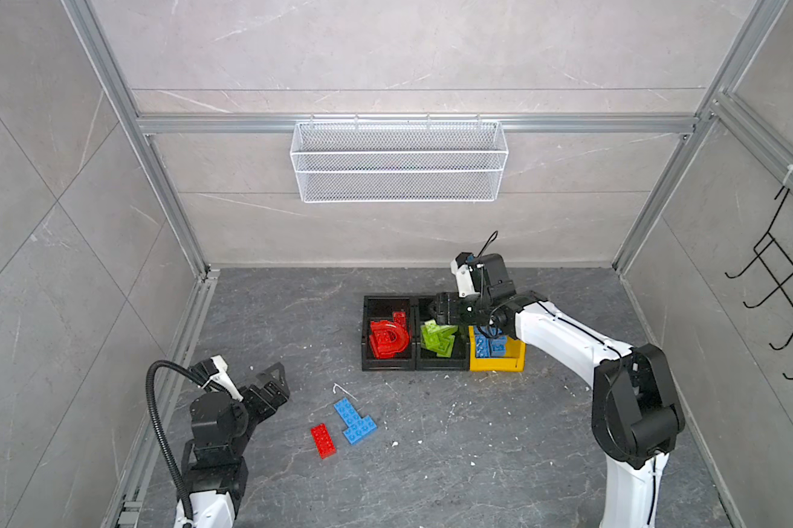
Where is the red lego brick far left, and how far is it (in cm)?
(324, 442), 89.4 cm
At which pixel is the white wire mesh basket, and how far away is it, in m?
(449, 165), 0.903 m
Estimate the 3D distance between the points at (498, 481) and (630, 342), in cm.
50.1
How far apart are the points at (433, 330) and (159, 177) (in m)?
0.721
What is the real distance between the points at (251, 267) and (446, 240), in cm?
55.0
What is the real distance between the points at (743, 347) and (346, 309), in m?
0.858
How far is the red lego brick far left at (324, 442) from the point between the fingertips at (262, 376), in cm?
18.6
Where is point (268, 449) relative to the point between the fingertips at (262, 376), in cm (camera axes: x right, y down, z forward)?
-0.6, 15.8, 5.8
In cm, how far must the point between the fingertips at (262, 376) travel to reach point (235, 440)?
17.9
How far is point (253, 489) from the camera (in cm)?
85.4
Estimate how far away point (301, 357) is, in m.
1.047
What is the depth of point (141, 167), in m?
0.988
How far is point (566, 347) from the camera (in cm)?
61.7
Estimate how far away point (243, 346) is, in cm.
106.5
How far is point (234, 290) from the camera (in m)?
1.187
